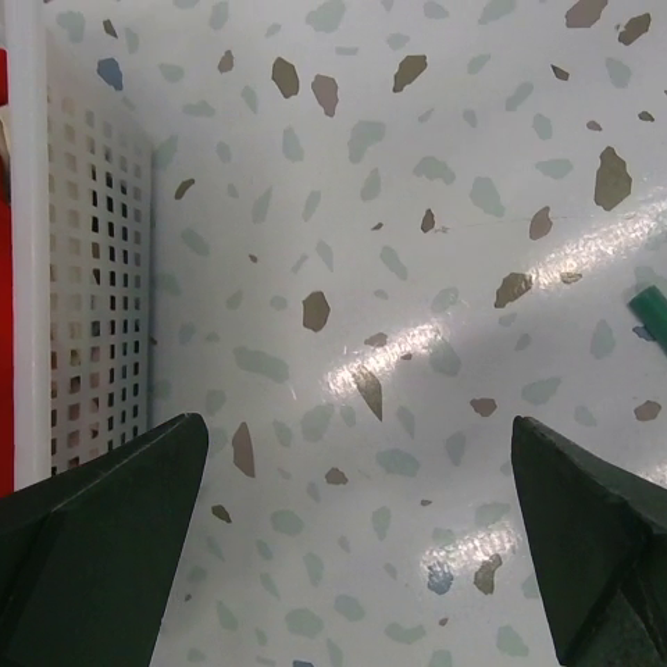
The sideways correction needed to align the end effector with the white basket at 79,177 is 4in to the left.
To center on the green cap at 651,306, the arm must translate right.
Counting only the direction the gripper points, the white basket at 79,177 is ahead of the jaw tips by 4in.
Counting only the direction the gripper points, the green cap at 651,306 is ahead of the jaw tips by 3in.
